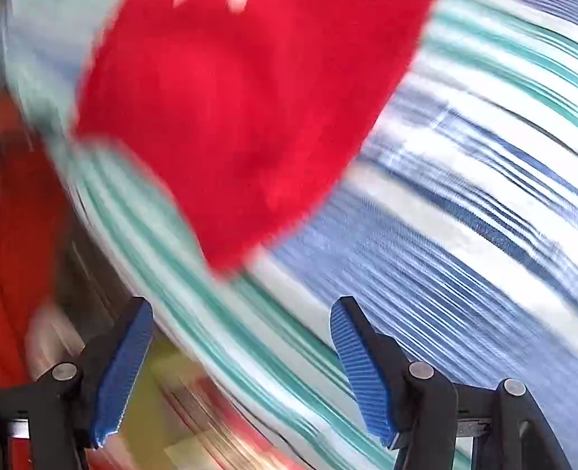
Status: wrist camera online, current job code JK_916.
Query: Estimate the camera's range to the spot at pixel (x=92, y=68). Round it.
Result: approximately 34 cm
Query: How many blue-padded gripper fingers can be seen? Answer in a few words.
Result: Two fingers.
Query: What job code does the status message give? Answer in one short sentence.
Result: The job code is JK_916.
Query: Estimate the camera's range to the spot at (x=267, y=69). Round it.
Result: approximately 21 cm
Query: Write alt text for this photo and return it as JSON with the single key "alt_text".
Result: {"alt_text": "Blurry view from above of a red cloth lying on striped blue, white and green fabric, with gripper fingers at the bottom edge."}
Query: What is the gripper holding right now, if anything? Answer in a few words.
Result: Nothing, it looks empty.
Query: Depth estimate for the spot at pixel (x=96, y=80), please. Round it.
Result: approximately 33 cm
